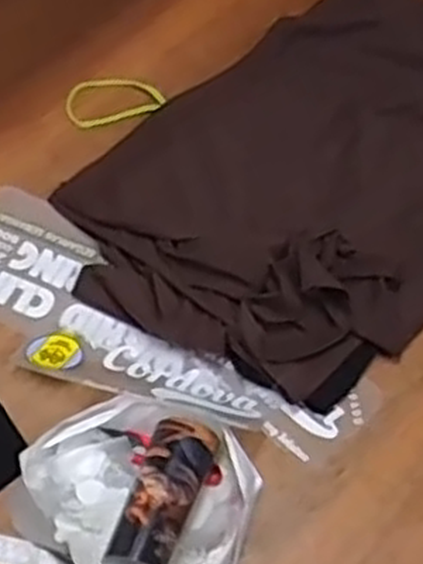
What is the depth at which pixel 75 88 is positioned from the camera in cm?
103.2

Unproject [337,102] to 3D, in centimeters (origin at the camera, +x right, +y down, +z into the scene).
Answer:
(13.8, -19.5, 98.2)

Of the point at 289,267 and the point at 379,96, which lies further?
the point at 379,96

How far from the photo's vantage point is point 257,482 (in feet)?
2.586

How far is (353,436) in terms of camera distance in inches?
32.50

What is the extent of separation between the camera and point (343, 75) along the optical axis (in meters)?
0.995

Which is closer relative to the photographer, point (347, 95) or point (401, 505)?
point (401, 505)

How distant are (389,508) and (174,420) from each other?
218mm

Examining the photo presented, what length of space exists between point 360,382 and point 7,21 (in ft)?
2.018

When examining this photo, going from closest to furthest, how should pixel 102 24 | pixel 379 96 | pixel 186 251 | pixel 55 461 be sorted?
pixel 55 461, pixel 186 251, pixel 379 96, pixel 102 24

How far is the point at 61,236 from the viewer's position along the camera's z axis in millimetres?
927

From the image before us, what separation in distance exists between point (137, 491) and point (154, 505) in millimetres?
23

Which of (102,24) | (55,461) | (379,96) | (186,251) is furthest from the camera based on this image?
(102,24)

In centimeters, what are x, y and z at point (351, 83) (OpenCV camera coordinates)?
(15.4, -21.7, 98.9)

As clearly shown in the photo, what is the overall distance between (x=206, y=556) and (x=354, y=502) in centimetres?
14.8

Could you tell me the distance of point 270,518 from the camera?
0.787m

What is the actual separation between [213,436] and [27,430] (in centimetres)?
18.5

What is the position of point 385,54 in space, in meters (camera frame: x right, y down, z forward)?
(0.195, -0.255, 1.012)

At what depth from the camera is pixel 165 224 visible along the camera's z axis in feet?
3.013

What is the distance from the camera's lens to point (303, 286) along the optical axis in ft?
2.757

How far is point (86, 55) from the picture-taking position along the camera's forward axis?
1.065m

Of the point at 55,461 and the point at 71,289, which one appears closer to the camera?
the point at 55,461

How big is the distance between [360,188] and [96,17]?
0.403 meters
